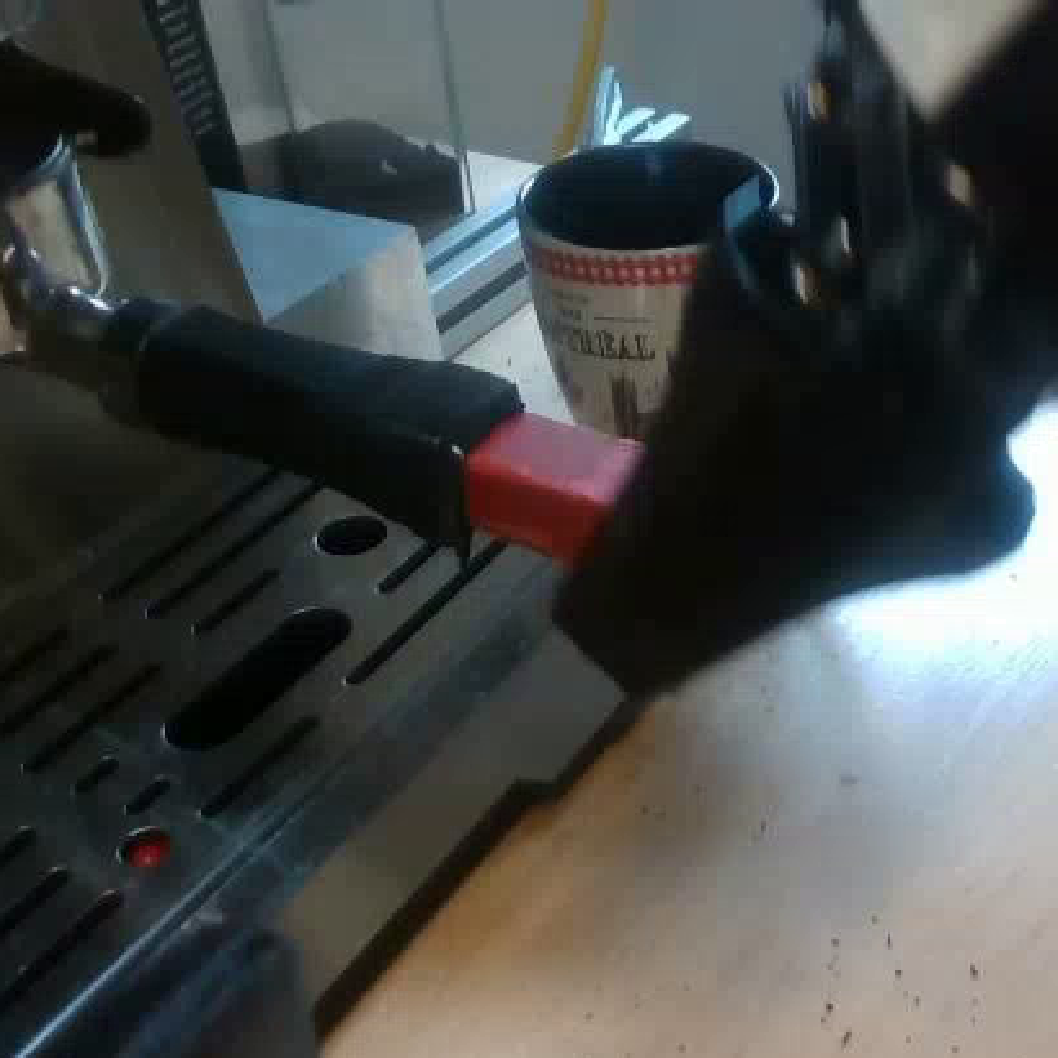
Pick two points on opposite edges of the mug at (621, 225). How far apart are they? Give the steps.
Real span ≈ 8.7 cm
Opposite edges: (555, 378), (657, 143)
Span in pixels = √((657 − 555)² + (378 − 143)²) = 256 px
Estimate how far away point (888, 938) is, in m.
0.377
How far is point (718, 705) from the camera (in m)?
0.445
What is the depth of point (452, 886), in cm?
39.3
